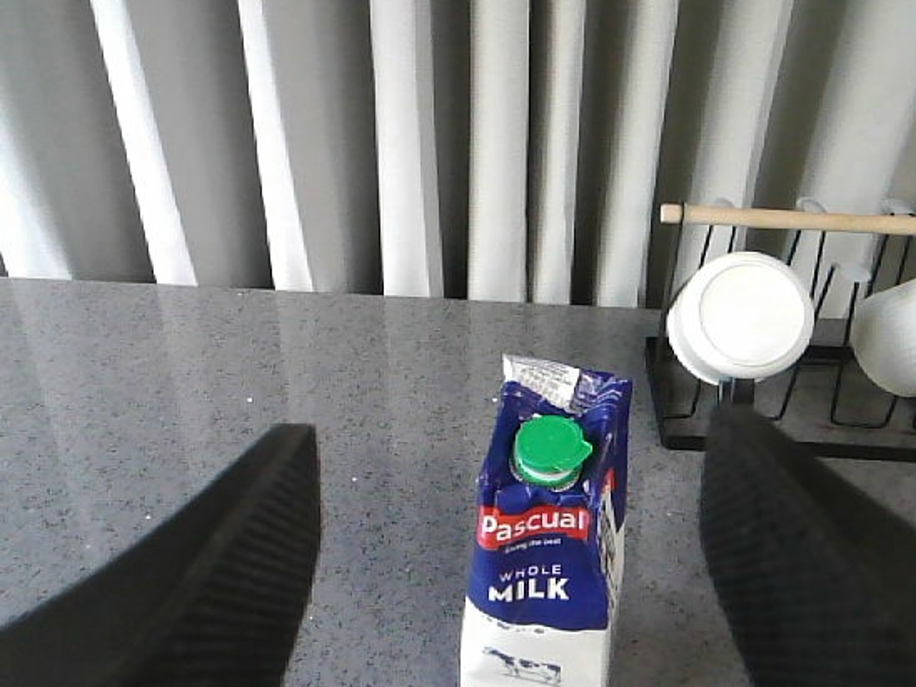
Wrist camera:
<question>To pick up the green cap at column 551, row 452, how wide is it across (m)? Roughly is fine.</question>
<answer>0.03 metres or so.</answer>
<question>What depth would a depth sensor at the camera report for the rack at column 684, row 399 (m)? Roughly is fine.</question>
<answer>0.68 metres or so.</answer>
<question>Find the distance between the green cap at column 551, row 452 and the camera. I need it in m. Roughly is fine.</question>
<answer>Roughly 0.35 metres from the viewpoint.</answer>
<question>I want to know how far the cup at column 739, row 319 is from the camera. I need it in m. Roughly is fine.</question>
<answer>That's 0.55 metres.</answer>
